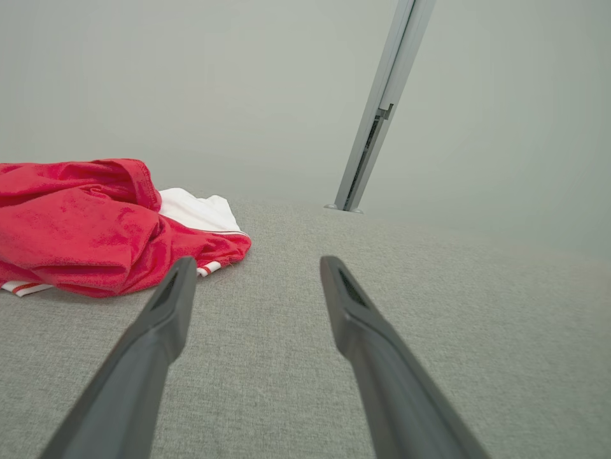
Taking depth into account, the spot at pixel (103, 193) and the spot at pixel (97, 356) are 13.1 centimetres apart.
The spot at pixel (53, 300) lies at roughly 21.0 centimetres from the camera.
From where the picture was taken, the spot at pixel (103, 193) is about 24.3 centimetres away.
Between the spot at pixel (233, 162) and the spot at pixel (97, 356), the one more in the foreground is the spot at pixel (97, 356).
